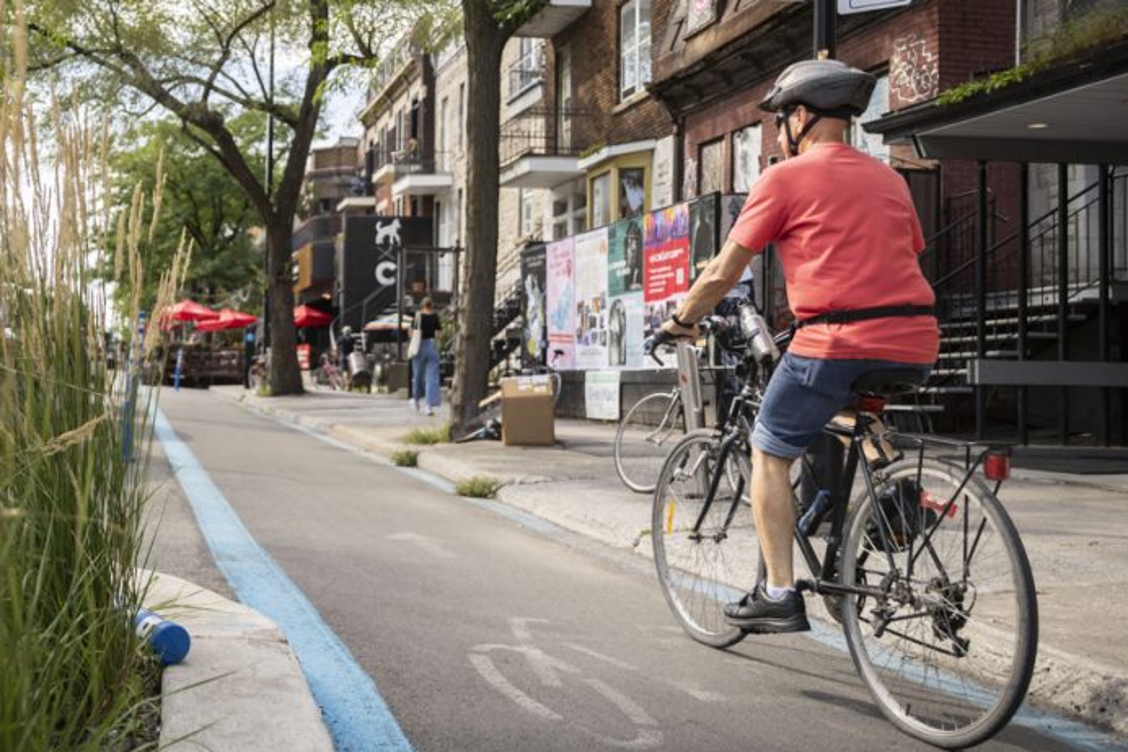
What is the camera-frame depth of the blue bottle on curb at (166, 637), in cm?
389.1
